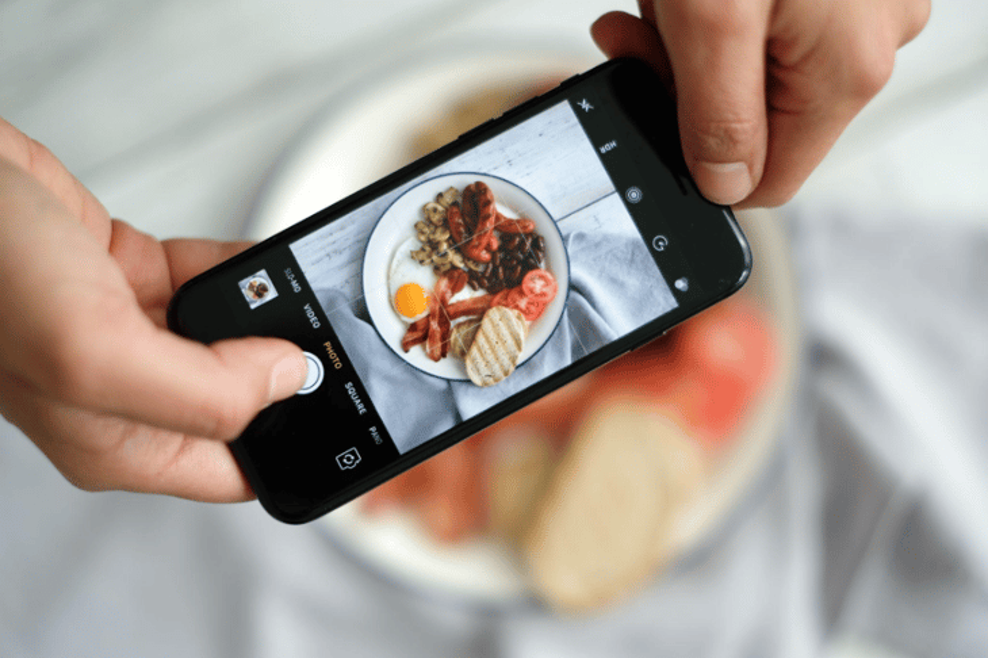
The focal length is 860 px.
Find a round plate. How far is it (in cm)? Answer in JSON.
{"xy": [370, 157], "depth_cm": 36.0}
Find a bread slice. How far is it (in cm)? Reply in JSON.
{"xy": [611, 509], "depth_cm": 37.6}
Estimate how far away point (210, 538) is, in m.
0.383
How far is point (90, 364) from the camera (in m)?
0.229
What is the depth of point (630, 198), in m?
0.280
